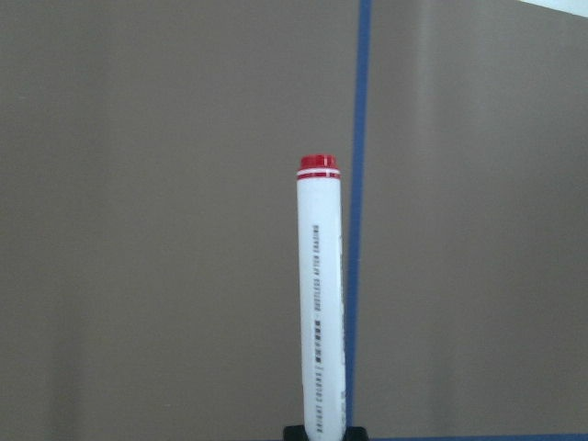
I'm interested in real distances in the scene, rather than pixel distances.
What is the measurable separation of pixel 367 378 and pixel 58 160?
0.288m

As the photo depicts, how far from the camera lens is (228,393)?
0.323 meters

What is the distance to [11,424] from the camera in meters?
0.292

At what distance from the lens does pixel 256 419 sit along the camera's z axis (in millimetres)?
327

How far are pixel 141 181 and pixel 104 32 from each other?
113mm

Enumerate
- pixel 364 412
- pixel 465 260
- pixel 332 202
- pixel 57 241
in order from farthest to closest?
pixel 465 260
pixel 364 412
pixel 57 241
pixel 332 202

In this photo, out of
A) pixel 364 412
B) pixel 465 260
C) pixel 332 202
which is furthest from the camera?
pixel 465 260

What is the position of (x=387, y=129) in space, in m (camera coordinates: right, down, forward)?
(0.078, -0.078, 0.359)

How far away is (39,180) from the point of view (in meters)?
0.301

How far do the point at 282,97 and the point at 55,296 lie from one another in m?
0.224

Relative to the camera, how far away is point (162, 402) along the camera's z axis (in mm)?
313

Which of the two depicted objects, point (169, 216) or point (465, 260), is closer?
point (169, 216)

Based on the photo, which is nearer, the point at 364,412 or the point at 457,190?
the point at 364,412

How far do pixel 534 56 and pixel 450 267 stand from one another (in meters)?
0.213

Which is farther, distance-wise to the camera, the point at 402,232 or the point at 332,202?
the point at 402,232

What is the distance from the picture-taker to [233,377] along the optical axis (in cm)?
32.4

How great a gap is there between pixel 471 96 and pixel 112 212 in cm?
31.5

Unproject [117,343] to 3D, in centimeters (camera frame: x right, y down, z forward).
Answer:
(-12.8, 8.7, 30.8)

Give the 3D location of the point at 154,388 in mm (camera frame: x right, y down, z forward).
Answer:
(-102, 122, 312)

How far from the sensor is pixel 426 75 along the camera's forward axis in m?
0.369

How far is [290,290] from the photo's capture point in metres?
0.336

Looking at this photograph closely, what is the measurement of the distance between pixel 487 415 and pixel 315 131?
28.5 centimetres

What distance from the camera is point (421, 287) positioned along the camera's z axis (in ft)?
1.182
